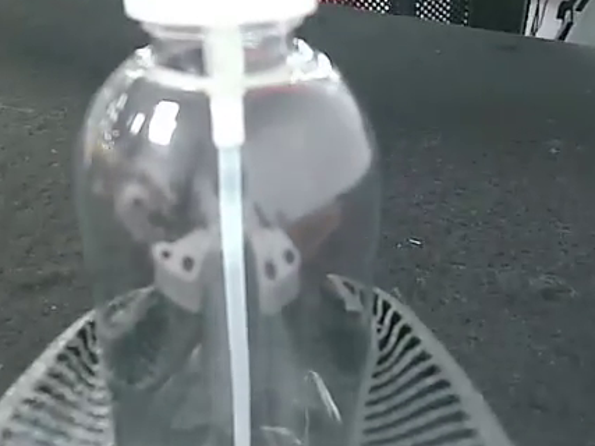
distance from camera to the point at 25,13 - 36.7 cm
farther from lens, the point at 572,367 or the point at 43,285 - The point at 43,285
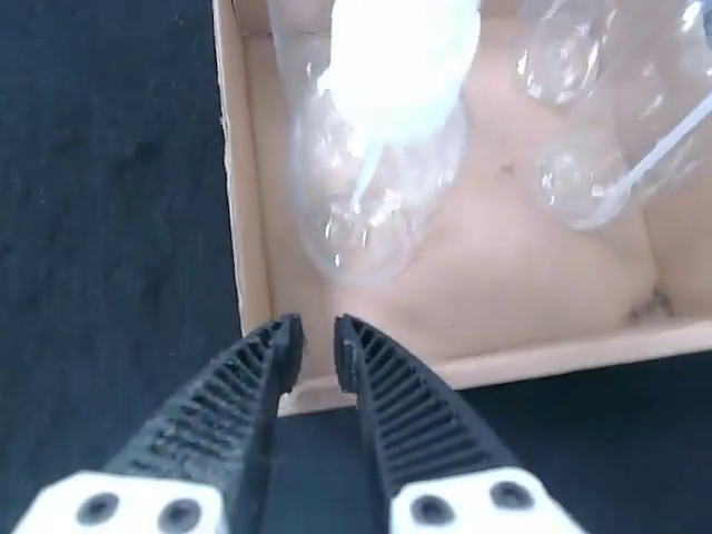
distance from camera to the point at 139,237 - 19.1 cm
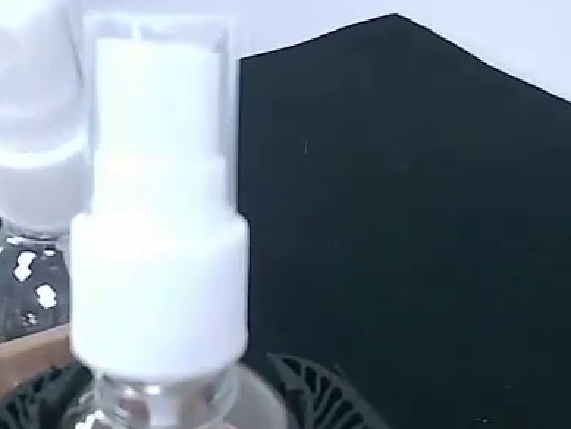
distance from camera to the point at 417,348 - 23.3 cm
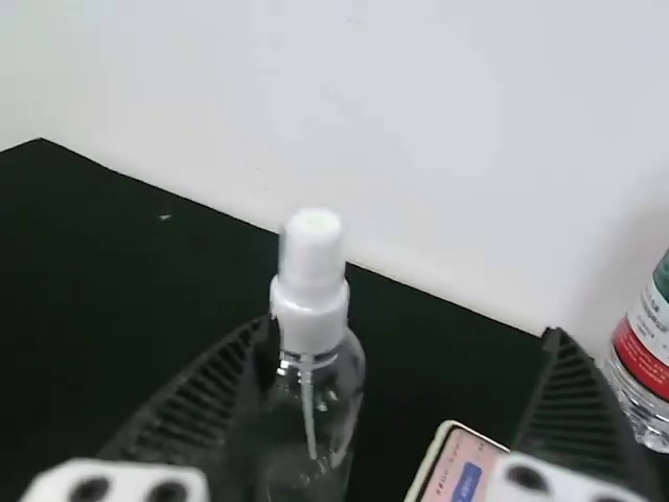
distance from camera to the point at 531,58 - 24.5 cm
